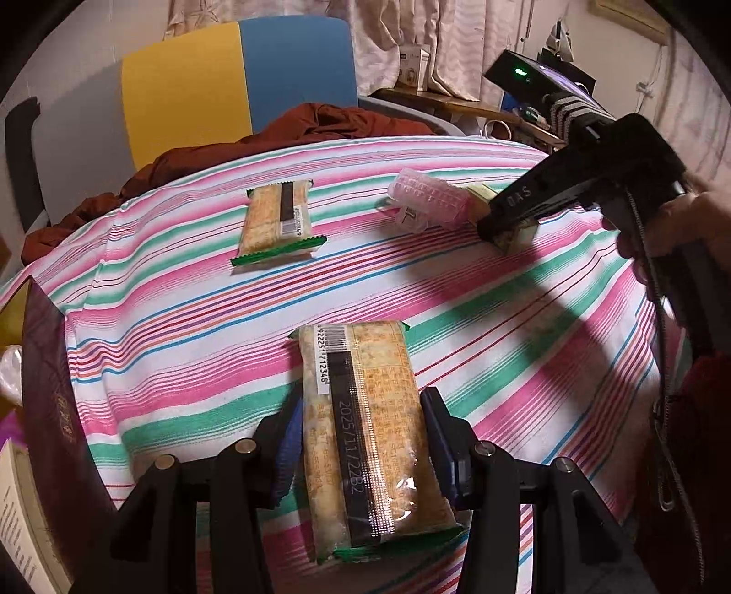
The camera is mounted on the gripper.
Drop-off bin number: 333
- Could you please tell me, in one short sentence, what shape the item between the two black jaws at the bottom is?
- It is a long, roughly rectangular block shape.
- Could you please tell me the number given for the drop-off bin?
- Bin number 333
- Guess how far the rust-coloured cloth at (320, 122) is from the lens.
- approximately 51.4 cm
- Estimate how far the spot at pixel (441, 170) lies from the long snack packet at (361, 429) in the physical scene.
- approximately 33.1 cm
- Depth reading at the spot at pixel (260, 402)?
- approximately 11.8 cm
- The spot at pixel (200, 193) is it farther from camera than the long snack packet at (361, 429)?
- yes
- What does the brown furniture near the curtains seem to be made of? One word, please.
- Wood
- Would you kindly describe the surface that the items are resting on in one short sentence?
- They are resting on a surface covered with a white cloth that has pink, green, blue and red stripes.
